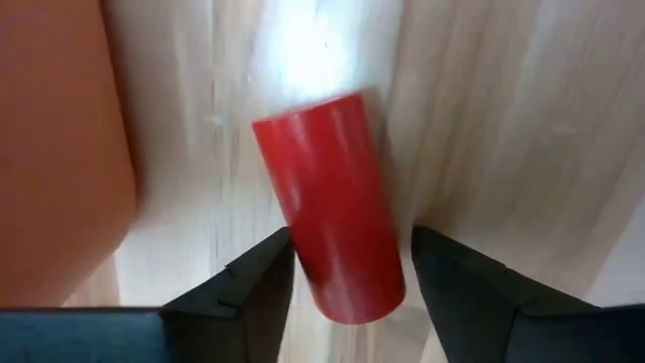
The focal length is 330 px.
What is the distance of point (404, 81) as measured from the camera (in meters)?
0.090

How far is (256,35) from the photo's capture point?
3.62 inches

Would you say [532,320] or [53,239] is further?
[53,239]

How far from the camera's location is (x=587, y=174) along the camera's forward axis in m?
0.091

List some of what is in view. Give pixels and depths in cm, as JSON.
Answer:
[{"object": "red cylinder block", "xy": [331, 202], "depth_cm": 8.4}]

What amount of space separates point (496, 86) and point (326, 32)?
0.048 metres

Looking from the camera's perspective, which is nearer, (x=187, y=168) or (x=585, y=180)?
(x=585, y=180)

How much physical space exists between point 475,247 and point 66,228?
119 mm

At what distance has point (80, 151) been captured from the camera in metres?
0.087

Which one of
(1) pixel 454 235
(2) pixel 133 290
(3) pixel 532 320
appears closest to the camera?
(3) pixel 532 320

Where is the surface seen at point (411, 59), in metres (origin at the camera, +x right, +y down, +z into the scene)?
(0.023, -0.034, 0.088)

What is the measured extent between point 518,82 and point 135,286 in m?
0.161

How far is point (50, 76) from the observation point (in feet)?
0.250

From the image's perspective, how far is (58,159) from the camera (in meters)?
0.080

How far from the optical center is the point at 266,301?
0.073m

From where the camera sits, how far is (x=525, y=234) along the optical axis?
0.332 feet

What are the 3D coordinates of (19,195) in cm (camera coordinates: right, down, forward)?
(-6.7, 0.2, 7.0)

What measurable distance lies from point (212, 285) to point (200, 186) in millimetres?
57
